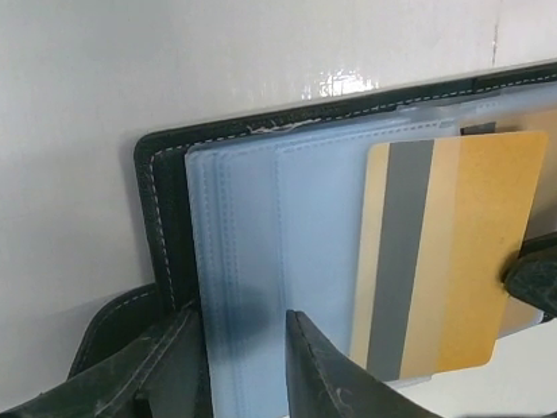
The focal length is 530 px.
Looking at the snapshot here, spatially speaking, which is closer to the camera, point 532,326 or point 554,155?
point 554,155

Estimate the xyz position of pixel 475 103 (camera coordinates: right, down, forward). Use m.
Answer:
(0.057, -0.031, 0.160)

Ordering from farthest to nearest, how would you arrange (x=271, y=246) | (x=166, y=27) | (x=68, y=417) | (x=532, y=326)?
(x=532, y=326) > (x=271, y=246) > (x=166, y=27) > (x=68, y=417)

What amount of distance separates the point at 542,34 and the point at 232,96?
102mm

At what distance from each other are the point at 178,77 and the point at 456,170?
3.30 inches

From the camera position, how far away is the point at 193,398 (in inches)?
5.67

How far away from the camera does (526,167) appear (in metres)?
0.16

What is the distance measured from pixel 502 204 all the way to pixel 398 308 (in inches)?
1.79

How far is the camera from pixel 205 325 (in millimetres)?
151

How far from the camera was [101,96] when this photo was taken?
123 millimetres

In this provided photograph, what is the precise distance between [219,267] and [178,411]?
1.65 inches

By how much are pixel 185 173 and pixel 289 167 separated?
2.8 centimetres

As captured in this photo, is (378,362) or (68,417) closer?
(68,417)

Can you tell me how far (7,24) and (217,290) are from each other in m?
0.08

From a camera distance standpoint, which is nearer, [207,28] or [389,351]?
[207,28]

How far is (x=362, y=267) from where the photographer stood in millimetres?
164

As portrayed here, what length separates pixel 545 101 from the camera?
169mm

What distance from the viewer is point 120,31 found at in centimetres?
12.0

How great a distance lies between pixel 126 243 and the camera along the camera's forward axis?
0.14 m

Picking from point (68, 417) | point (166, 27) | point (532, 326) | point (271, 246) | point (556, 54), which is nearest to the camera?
point (68, 417)

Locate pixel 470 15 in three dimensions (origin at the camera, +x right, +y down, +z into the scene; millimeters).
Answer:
(54, -54, 156)

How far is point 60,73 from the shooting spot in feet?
0.39

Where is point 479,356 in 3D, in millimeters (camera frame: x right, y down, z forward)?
(73, 54, 193)
